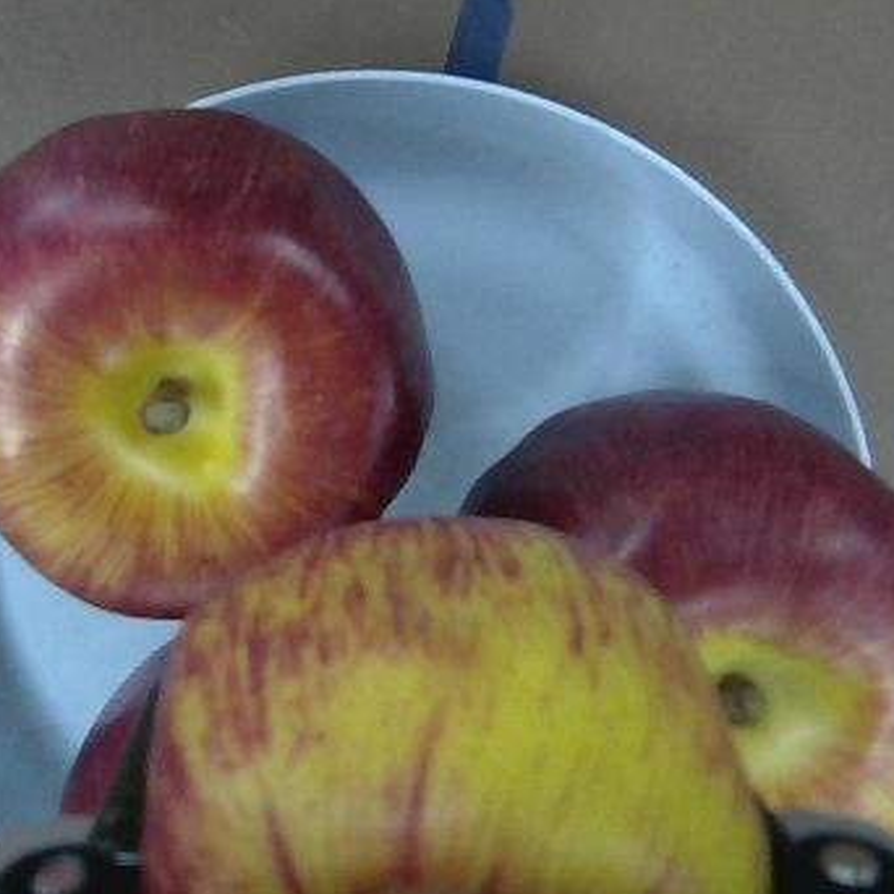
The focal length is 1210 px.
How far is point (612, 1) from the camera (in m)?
0.224
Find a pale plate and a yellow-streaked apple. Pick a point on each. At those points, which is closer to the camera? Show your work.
Pale plate: pixel (626, 254), depth ≈ 22.2 cm
Yellow-streaked apple: pixel (448, 725), depth ≈ 10.8 cm
Comparison: 10.8 < 22.2
Closer to the camera: yellow-streaked apple
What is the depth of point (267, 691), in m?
0.115
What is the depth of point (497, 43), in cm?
22.6
